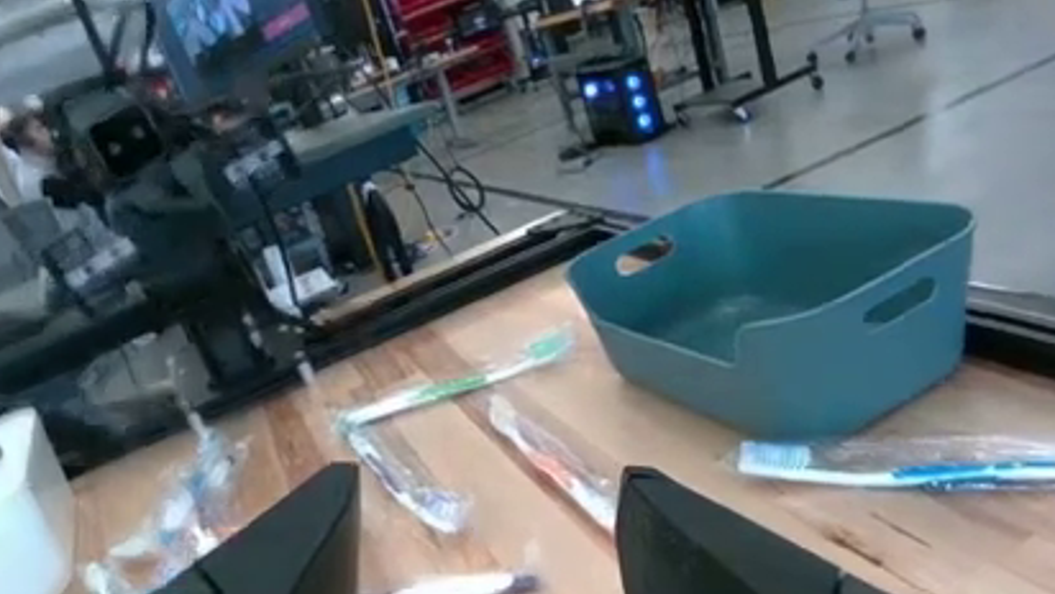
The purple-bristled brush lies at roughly 40.0 centimetres from the camera.
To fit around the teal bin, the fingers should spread 20.4 centimetres.
